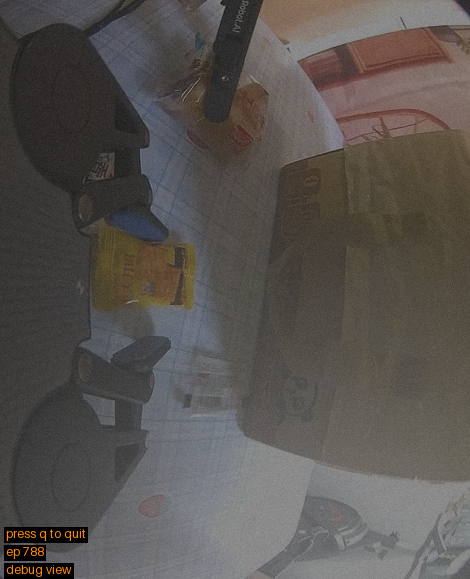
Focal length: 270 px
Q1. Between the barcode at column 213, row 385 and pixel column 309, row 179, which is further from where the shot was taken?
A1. Pixel column 309, row 179.

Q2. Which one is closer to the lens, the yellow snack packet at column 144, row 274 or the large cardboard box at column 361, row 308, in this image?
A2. The yellow snack packet.

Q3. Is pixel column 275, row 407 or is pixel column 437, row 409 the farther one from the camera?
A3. Pixel column 275, row 407.

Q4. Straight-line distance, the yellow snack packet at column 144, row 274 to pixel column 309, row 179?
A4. 20.5 cm.

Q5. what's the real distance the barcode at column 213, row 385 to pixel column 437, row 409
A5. 16.4 cm.

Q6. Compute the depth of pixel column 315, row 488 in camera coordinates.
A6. 118.0 cm.

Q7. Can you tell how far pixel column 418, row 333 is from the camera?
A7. 14.8 cm.

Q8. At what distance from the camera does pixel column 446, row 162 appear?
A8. 15.6 cm.

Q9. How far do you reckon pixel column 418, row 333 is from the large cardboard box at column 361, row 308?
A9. 4.7 cm.

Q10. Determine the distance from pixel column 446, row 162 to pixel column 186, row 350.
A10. 26.4 cm.

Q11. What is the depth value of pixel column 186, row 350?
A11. 18.4 cm.

